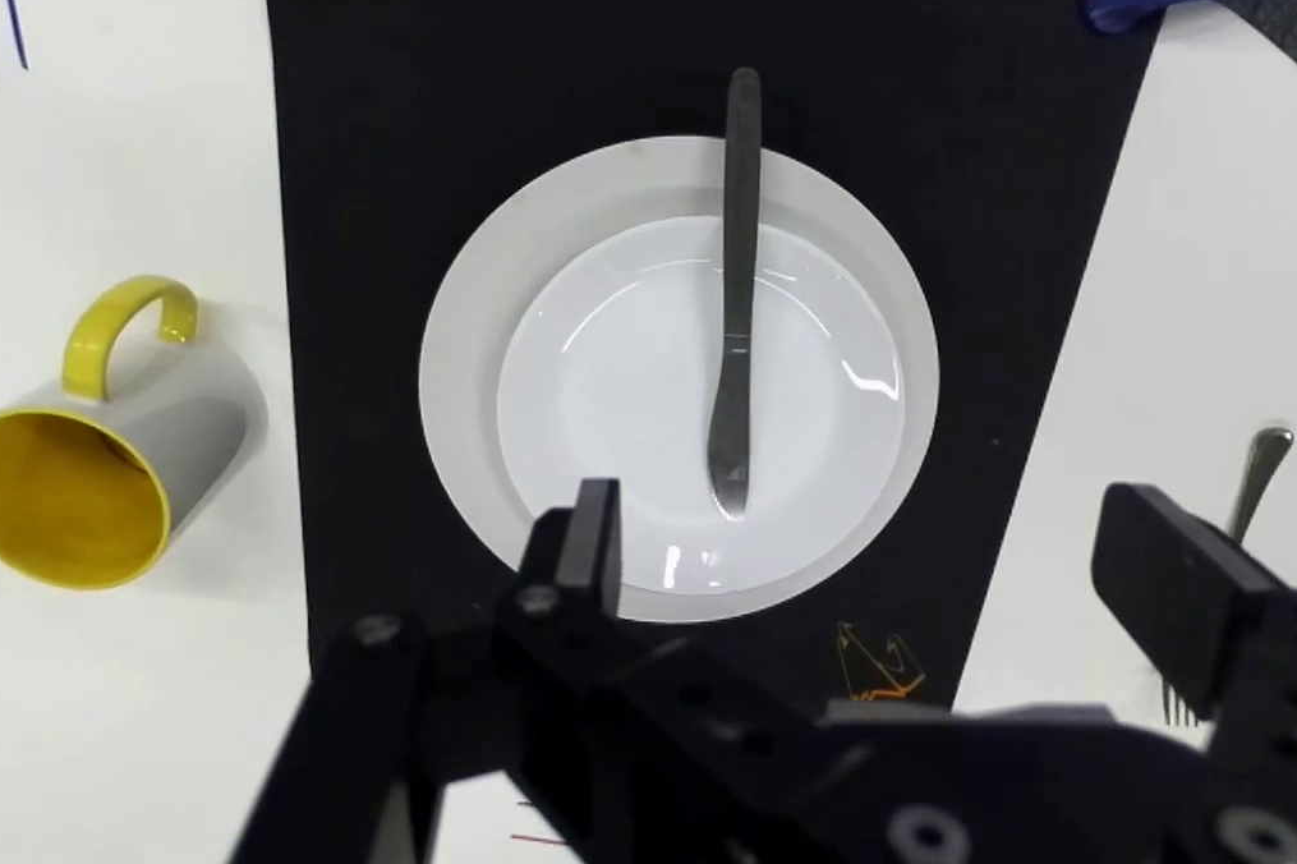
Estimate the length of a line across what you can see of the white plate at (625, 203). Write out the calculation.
Physical size ≈ 23.0 cm
Edge pixels: (449, 271), (912, 479)
Size in pixels = √((912 − 449)² + (479 − 271)²) = 508 px
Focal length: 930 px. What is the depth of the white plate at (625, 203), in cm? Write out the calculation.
Distance = focal length × physical size ÷ size in pixels = 930 × 23.0 ÷ 508 = 42.1 cm
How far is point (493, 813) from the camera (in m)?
0.55
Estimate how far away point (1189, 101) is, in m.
0.40
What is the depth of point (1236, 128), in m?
0.40
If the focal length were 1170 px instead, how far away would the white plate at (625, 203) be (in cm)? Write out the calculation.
Distance = focal length × physical size ÷ size in pixels = 1170 × 23.0 ÷ 508 = 53.0 cm
